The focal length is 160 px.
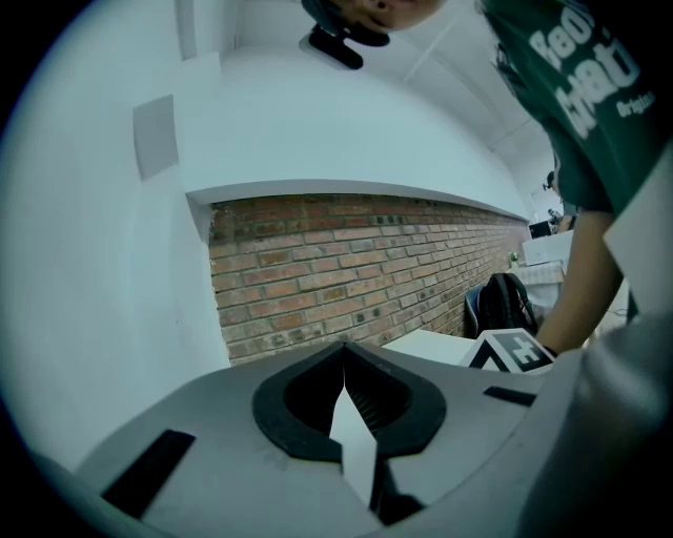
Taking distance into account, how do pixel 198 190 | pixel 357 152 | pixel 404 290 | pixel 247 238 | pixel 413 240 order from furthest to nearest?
pixel 413 240, pixel 404 290, pixel 357 152, pixel 247 238, pixel 198 190

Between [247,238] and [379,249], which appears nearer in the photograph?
[247,238]

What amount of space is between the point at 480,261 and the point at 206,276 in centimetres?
172.8

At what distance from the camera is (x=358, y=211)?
71.8 centimetres

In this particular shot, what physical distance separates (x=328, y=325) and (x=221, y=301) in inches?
15.70

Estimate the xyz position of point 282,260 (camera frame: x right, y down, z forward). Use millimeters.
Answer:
(-207, -27, 569)

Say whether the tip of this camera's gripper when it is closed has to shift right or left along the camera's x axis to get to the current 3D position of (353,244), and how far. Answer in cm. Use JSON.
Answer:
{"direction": "right", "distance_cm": 6.0}

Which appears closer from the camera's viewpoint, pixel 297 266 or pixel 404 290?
pixel 297 266

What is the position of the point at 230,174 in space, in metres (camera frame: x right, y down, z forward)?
(-0.346, -0.299, 0.412)

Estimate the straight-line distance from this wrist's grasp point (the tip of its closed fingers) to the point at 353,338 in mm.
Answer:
548

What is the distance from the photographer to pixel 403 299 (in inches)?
28.13

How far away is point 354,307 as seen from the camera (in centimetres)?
62.8

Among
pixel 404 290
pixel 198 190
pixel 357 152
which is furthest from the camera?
pixel 404 290

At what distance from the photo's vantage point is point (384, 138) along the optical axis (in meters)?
0.68

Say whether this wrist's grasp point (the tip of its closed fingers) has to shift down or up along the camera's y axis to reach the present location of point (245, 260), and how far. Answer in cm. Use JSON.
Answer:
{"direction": "up", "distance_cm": 8.0}

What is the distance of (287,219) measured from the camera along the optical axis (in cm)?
60.2

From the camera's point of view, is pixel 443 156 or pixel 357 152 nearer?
pixel 357 152

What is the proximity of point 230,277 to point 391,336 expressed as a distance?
27.48 inches

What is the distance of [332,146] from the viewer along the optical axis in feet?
1.82

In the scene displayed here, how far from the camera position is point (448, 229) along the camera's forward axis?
0.95 m

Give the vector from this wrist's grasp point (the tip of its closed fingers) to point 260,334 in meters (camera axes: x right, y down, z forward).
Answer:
(-0.279, 0.182, 0.387)

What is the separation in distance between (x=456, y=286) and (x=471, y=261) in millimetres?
326

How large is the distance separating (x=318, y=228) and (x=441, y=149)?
1.12 metres

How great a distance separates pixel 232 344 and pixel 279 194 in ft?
1.88

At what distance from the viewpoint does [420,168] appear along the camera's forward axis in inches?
28.40

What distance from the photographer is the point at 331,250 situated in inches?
25.19

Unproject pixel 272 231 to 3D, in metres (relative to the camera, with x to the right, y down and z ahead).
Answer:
(-0.250, -0.137, 0.575)
